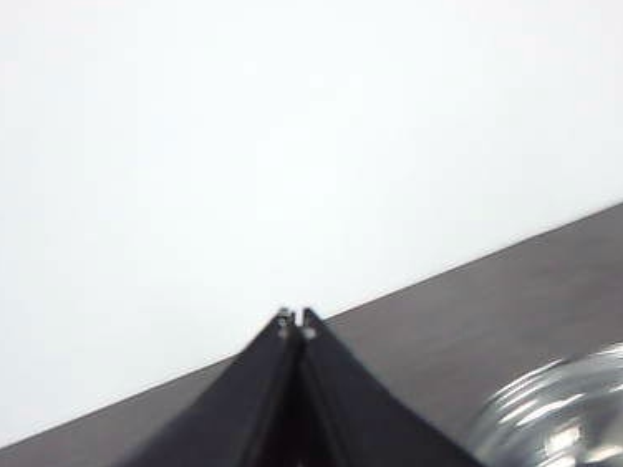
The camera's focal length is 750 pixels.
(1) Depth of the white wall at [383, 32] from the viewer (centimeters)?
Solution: 84.7 centimeters from the camera.
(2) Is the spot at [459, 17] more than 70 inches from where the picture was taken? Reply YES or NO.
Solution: NO
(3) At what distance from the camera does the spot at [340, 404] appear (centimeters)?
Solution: Around 9.6 centimeters.
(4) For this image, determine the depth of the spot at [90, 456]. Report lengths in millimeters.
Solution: About 812 millimeters.
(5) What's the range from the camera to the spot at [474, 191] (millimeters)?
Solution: Somewhere near 925 millimeters.
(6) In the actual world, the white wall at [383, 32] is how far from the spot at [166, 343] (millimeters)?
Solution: I'd say 444 millimeters.
